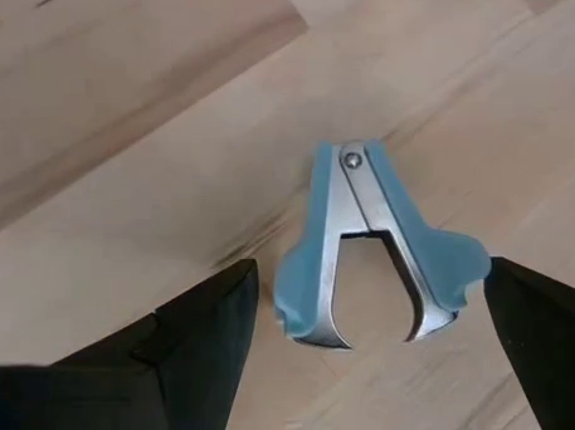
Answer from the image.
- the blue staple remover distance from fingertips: 19 mm.
